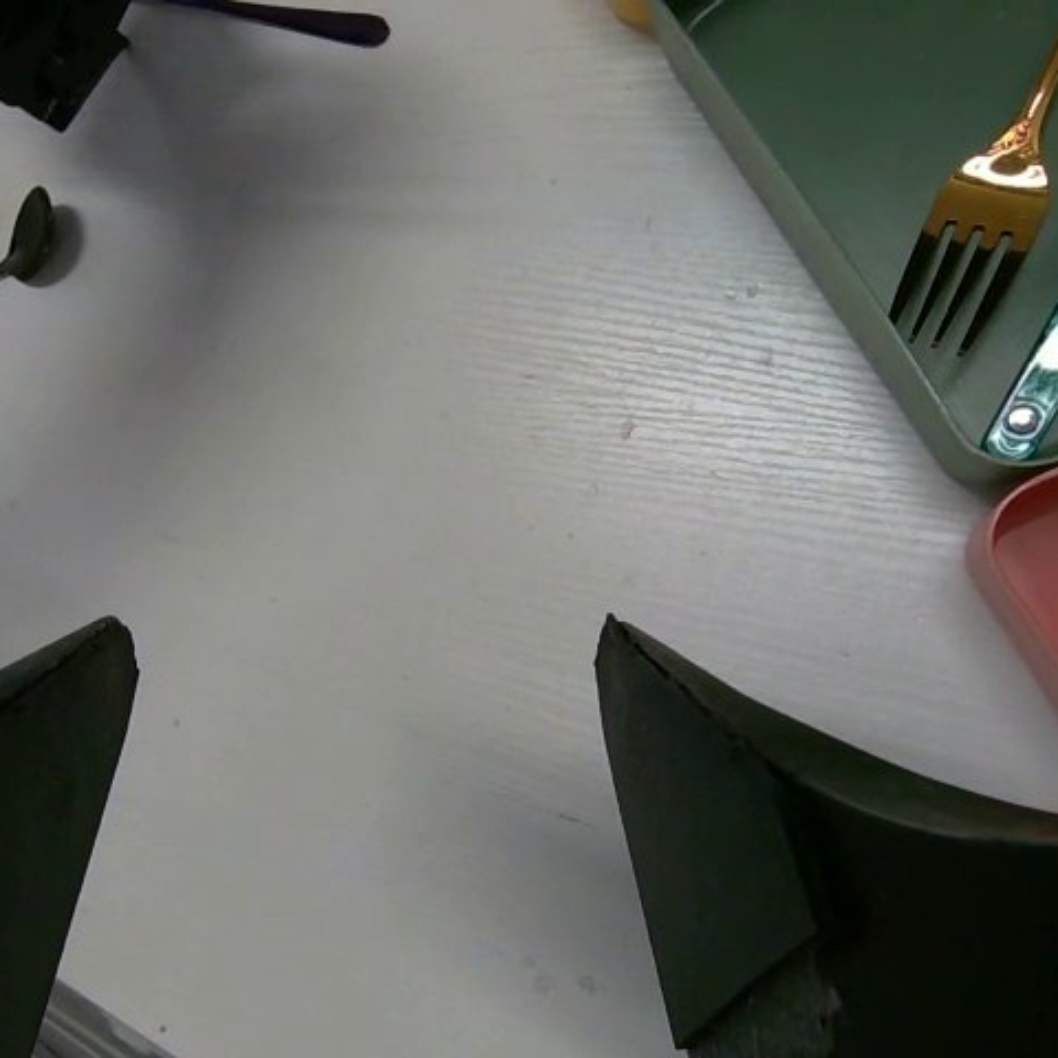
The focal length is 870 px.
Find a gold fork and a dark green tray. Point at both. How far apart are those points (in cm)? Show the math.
Gold fork: pixel (997, 197), depth ≈ 23.1 cm
Dark green tray: pixel (845, 104), depth ≈ 25.6 cm
Difference across the image ≈ 4.7 cm
Depth difference = 25.6 - 23.1 = 2.5 cm
Straight-line distance = sqrt(difference across the image^2 + depth difference^2) = sqrt(4.7^2 + 2.5^2) = 5.3 cm
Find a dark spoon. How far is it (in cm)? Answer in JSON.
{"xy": [31, 243], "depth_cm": 40.0}
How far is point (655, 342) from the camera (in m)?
0.28
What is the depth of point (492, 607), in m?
0.30
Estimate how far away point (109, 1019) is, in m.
0.38
